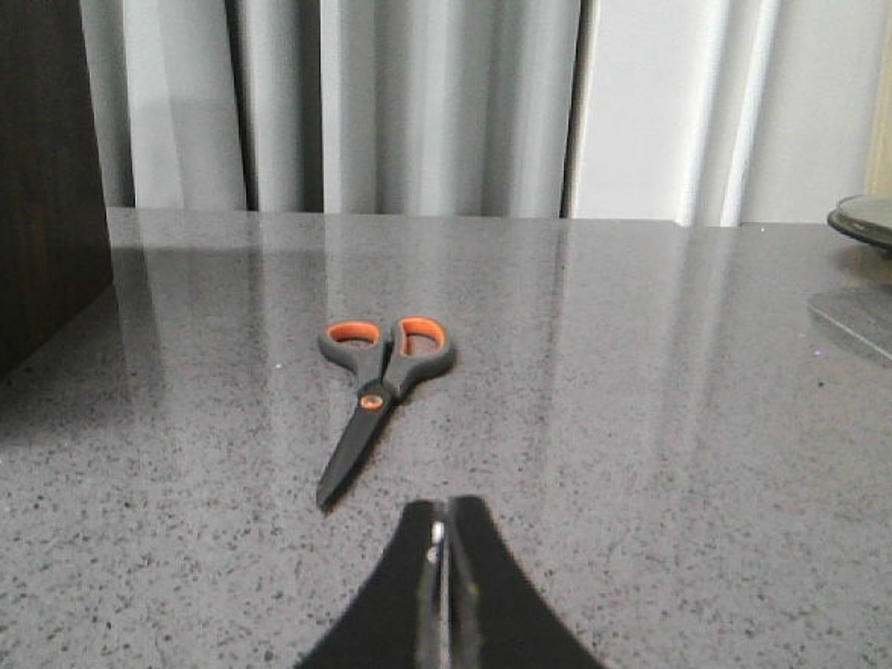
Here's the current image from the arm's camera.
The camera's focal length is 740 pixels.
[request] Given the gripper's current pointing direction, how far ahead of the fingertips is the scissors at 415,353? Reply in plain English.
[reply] Measured along the approach axis, the fingertips are short of the scissors at 415,353 by 31 centimetres.
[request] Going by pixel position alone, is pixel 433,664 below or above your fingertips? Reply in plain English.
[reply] Pixel 433,664 appears below the fingertips in the picture.
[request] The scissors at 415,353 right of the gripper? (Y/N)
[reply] N.
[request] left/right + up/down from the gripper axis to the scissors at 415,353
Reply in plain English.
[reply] The sideways and vertical offset from the gripper's axis to the scissors at 415,353 is 1 centimetre left and 8 centimetres down.
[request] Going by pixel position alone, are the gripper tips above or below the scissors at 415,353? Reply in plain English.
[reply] The gripper tips appear below the scissors at 415,353 in the photo.
